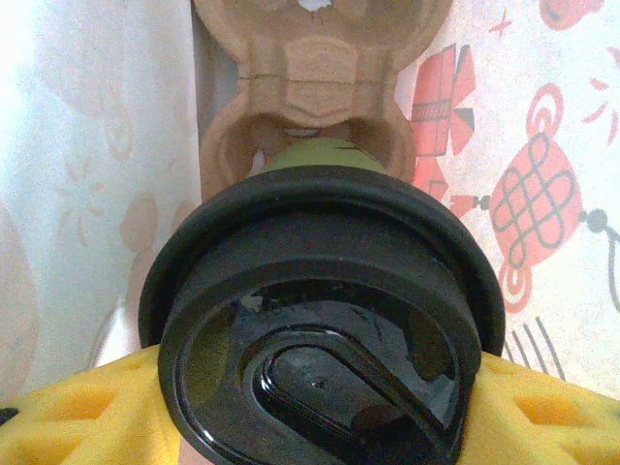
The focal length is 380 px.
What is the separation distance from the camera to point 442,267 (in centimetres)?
7.8

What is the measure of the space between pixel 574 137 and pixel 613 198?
0.02 m

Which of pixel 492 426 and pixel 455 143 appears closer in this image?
pixel 492 426

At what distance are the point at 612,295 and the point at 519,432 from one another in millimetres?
40

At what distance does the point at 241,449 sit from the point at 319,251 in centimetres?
5.7

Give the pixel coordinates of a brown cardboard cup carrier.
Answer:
[320, 68]

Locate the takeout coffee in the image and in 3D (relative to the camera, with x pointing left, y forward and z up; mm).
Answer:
(320, 320), at (-2, 76, -18)

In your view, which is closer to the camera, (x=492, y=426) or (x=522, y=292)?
(x=492, y=426)

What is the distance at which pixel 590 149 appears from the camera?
0.09 meters

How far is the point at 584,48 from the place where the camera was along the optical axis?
0.09 metres

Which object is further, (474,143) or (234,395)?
(474,143)

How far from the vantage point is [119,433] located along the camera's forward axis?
0.07 m

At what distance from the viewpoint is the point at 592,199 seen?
86 millimetres

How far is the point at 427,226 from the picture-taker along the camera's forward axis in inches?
3.07

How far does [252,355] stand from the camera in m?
0.08

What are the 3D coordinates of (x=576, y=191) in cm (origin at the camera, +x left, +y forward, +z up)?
(-6.5, 9.0, 1.0)

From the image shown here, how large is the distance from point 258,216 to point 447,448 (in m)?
0.07

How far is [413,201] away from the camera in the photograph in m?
0.07

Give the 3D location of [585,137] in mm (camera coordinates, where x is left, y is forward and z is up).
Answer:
(-65, 88, 22)
